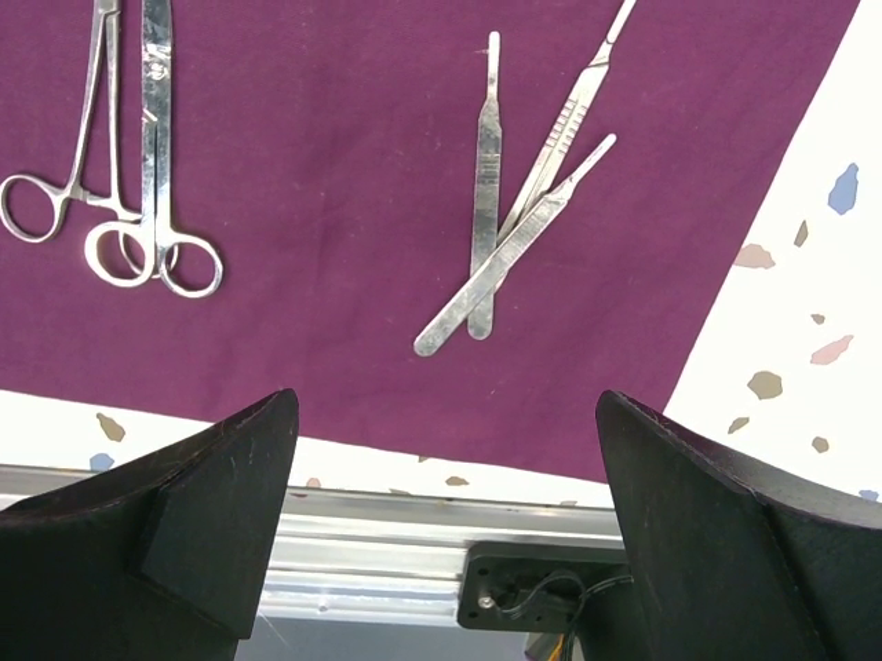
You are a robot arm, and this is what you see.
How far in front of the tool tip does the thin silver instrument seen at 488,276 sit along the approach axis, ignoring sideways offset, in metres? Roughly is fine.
0.09
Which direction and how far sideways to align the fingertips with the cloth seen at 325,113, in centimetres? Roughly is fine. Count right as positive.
-5
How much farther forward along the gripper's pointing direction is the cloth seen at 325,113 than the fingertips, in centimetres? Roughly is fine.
11
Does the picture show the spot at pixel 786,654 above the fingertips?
no
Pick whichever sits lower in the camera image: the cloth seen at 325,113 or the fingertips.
the fingertips
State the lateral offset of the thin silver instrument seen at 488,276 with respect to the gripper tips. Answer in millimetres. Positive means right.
17
